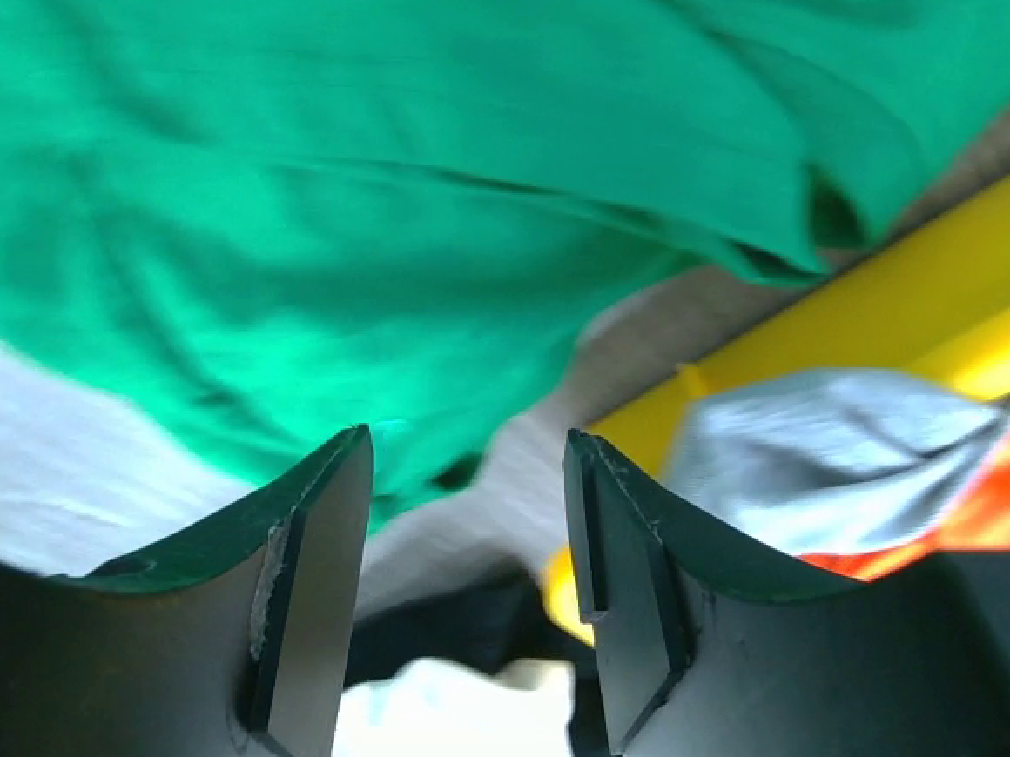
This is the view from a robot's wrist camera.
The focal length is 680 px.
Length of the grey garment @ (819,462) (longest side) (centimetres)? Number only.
6.4

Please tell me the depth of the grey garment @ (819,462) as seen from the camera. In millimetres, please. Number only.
140

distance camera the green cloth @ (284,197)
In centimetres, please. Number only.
16.1

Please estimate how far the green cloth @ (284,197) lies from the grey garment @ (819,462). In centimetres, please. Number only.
13.3

